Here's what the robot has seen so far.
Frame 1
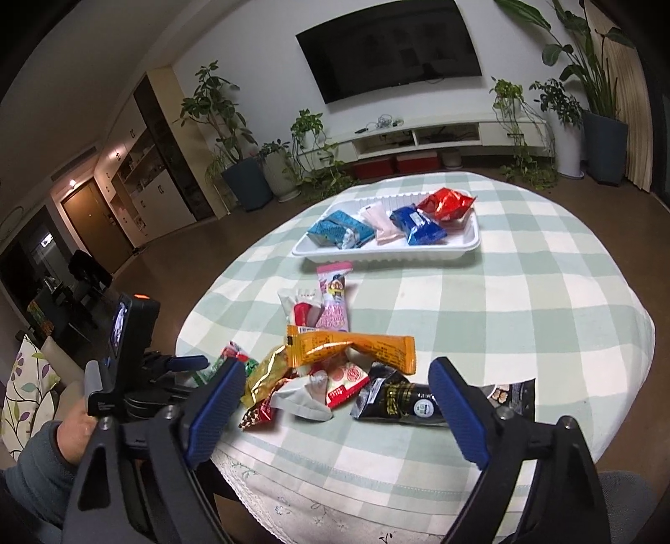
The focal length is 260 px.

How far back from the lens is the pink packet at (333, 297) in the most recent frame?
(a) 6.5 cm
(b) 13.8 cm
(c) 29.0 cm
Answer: (c)
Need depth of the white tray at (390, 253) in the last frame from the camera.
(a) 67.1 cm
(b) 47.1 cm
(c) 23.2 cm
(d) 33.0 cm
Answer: (d)
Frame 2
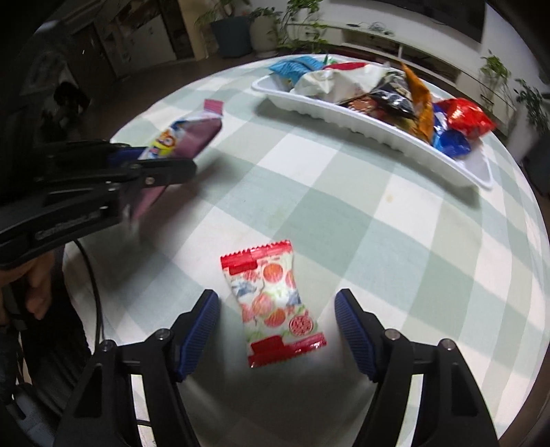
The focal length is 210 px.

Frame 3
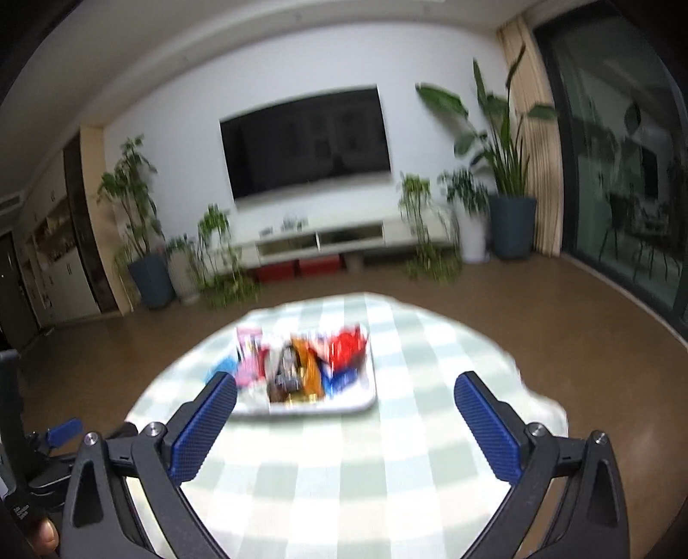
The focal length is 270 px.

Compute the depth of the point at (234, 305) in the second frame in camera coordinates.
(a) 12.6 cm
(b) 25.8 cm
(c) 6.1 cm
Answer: (a)
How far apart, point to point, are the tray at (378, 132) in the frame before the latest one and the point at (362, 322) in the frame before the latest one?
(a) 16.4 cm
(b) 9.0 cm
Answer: (a)
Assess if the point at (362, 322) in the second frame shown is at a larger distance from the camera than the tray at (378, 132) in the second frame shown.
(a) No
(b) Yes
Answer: (a)
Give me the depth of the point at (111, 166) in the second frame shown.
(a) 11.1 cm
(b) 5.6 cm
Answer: (a)
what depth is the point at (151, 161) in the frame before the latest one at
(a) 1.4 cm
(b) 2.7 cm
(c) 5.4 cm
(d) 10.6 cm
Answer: (d)
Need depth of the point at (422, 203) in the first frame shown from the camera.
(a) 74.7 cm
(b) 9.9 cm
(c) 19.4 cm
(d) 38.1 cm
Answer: (d)
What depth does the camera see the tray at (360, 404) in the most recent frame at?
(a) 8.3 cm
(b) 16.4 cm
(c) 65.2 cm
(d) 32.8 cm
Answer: (d)
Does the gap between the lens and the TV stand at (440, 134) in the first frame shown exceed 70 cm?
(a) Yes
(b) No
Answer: (a)
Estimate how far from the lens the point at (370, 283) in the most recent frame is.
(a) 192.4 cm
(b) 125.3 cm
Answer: (a)
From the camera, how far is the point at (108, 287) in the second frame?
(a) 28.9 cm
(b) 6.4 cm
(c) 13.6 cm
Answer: (c)
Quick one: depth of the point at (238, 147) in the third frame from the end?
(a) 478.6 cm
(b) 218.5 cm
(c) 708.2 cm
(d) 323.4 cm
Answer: (b)
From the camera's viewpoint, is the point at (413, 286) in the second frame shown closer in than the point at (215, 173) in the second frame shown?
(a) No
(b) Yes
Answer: (b)
